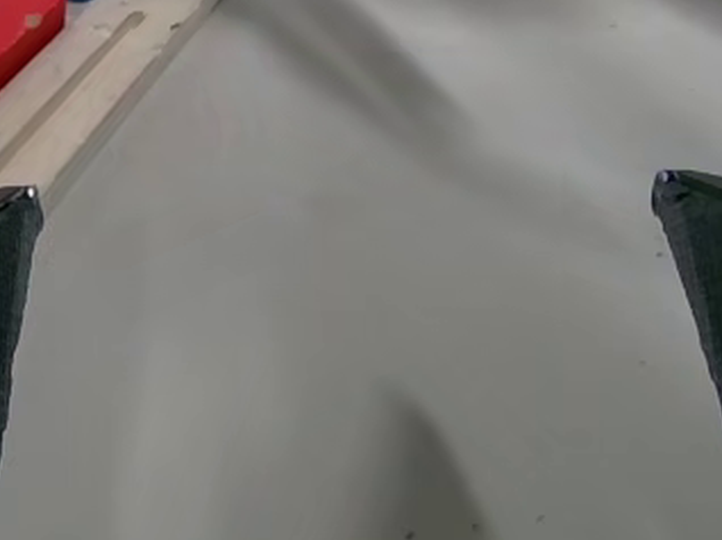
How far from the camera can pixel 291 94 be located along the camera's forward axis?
178 mm

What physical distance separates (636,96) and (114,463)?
144 mm

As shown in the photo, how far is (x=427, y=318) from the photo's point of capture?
0.497 ft

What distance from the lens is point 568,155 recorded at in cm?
18.8

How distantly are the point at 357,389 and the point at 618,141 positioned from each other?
0.091 meters

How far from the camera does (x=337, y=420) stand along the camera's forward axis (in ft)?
0.443

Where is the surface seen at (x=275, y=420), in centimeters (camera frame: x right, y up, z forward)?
(-1.2, -2.2, 13.2)

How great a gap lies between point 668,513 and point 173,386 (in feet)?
0.244

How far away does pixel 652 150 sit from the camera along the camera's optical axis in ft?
0.642

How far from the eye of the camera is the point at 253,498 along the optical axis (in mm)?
124

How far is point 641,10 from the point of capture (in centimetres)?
23.2

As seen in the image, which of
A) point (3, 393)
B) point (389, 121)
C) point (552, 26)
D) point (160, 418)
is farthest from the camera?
point (552, 26)

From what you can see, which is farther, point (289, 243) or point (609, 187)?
point (609, 187)

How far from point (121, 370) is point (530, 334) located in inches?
2.66

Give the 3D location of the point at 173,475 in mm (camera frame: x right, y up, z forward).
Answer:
(-25, -27, 123)

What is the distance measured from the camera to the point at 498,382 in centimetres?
14.7

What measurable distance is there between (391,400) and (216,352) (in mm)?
27

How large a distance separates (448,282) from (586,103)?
0.223 ft

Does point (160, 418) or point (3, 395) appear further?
point (160, 418)

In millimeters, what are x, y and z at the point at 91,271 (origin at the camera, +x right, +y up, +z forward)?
(-42, 0, 140)

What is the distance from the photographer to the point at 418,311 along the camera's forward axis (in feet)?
0.498

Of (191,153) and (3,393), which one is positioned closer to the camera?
(3,393)

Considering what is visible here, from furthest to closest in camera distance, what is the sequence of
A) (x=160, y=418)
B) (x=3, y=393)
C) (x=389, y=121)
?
(x=389, y=121)
(x=160, y=418)
(x=3, y=393)
